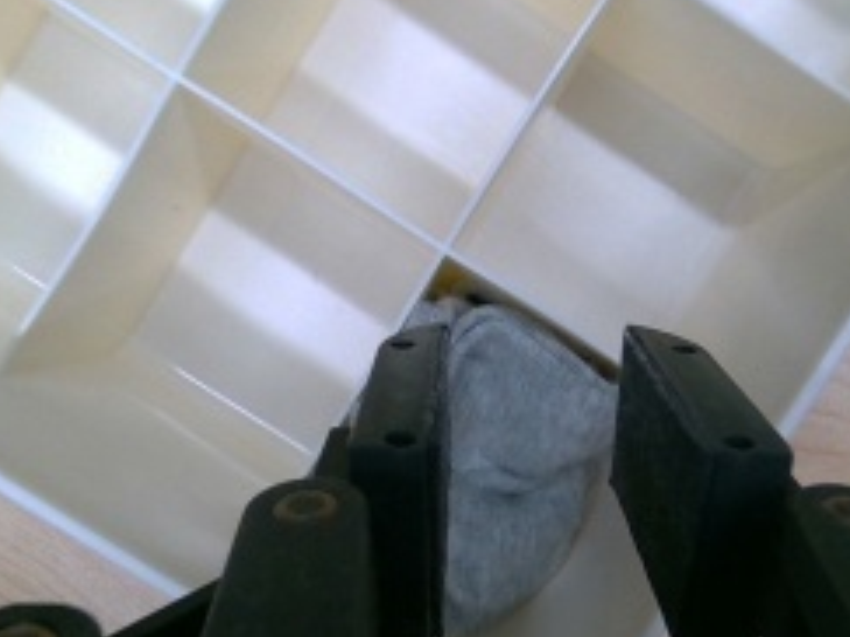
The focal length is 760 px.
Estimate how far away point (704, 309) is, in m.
0.178
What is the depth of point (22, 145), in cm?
18.3
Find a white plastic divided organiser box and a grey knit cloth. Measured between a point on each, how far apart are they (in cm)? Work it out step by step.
White plastic divided organiser box: at (71, 299), depth: about 14.6 cm
Grey knit cloth: at (529, 404), depth: about 15.1 cm
Offset in the image plane: about 9.1 cm
Depth offset = 15.1 - 14.6 = 0.5 cm
Distance = sqrt(offset in the image plane^2 + depth offset^2) = sqrt(9.1^2 + 0.5^2) = 9.1 cm
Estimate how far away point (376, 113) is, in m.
0.184
